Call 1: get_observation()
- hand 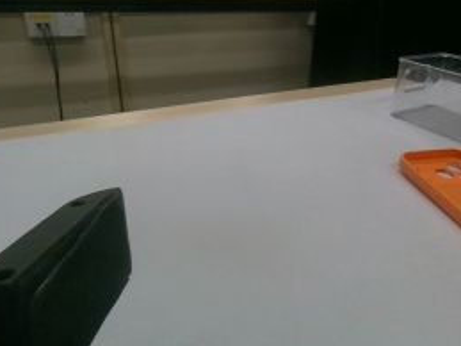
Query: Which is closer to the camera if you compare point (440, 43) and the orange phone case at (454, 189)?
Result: Looks like the orange phone case at (454, 189).
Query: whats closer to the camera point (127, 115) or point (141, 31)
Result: The closer one is point (127, 115).
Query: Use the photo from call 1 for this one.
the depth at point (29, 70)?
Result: Around 4.4 feet.
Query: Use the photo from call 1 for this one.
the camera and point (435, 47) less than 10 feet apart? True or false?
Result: True.
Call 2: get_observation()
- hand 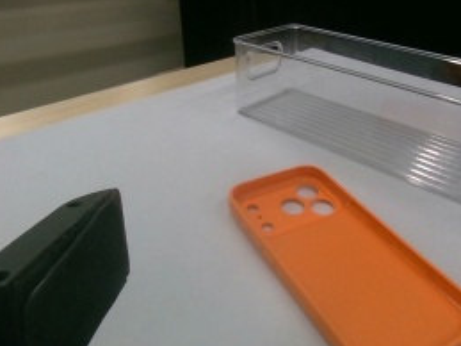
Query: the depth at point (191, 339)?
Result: 0.6 feet, roughly.
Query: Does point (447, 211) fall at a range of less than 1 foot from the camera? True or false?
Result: True.
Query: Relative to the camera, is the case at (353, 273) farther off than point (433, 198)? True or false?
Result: False.
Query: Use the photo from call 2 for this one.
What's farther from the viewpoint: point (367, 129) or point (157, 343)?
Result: My answer is point (367, 129).
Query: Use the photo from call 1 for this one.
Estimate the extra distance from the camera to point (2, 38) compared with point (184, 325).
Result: That's about 3.5 feet.
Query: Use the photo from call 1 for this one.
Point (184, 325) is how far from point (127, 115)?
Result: Around 1.3 feet.
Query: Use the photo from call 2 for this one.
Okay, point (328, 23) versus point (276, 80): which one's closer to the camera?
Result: Point (276, 80) is closer.
